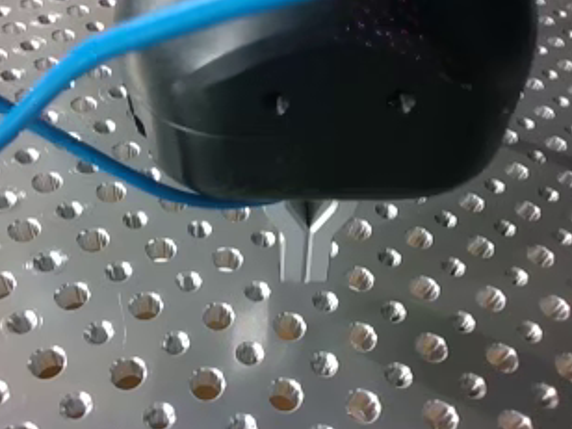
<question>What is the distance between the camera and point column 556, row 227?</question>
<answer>19.8 cm.</answer>
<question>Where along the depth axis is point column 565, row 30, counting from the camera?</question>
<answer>29.2 cm.</answer>
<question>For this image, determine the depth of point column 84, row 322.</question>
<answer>14.8 cm.</answer>
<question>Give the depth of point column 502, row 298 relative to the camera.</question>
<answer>17.6 cm.</answer>
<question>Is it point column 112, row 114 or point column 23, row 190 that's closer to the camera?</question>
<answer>Point column 23, row 190.</answer>
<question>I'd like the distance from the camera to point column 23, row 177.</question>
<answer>17.5 cm.</answer>
